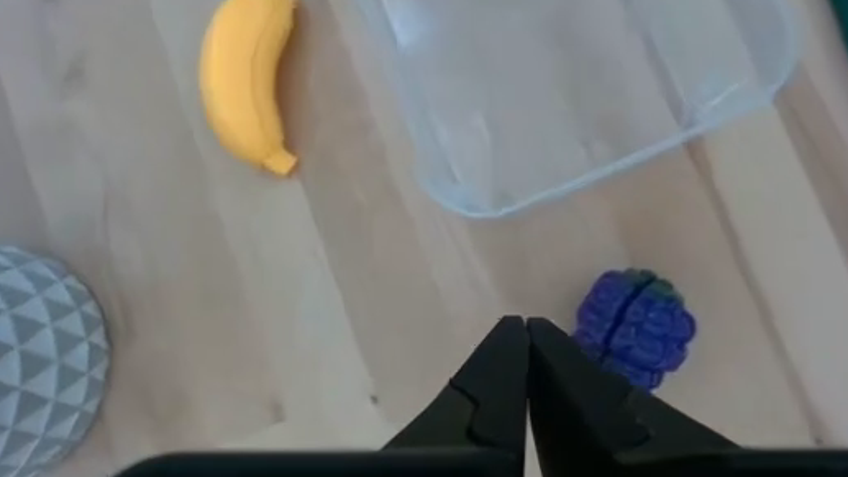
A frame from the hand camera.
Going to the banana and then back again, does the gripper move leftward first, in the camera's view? yes
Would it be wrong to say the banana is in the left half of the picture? no
